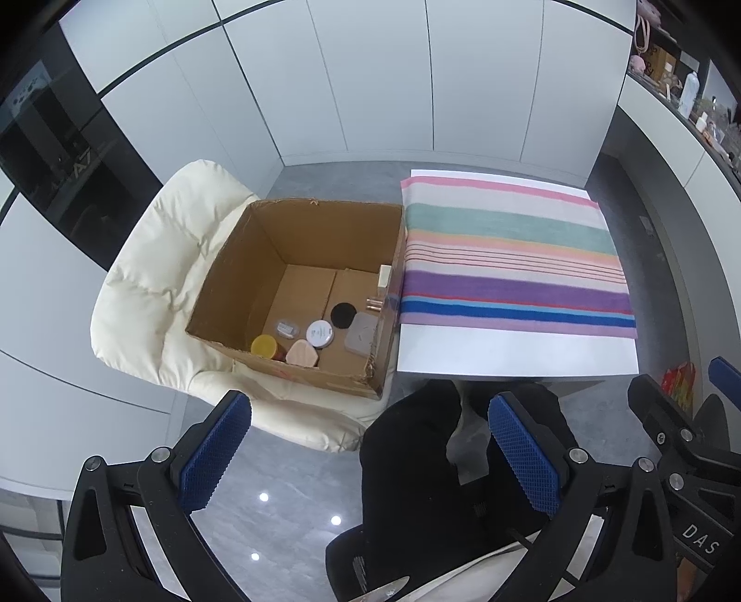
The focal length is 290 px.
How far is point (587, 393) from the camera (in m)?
0.797
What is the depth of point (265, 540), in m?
0.747
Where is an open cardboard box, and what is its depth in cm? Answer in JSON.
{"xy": [241, 260], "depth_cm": 50.2}
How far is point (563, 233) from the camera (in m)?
0.560
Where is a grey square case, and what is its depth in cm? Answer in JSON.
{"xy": [362, 339], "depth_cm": 54.3}
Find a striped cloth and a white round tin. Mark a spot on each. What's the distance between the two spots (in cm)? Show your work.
Striped cloth: at (510, 260), depth: about 55.1 cm
White round tin: at (320, 334), depth: about 56.1 cm
Gap across the image: about 42.9 cm
Depth gap = 56.1 - 55.1 = 1.0 cm
Total distance = sqrt(gap across the image^2 + depth gap^2) = sqrt(42.9^2 + 1.0^2) = 42.9 cm
